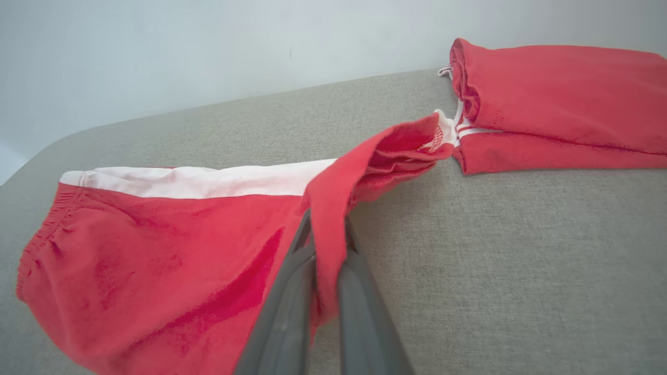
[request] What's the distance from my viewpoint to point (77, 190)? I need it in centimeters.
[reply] 21.2 cm
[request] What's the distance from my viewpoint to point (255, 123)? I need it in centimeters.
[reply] 32.2 cm
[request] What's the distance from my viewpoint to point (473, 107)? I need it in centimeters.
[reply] 19.4 cm
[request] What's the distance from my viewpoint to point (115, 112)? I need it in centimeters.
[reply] 62.9 cm
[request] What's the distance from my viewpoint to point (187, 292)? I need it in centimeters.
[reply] 16.6 cm
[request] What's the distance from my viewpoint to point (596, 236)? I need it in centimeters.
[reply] 15.1 cm
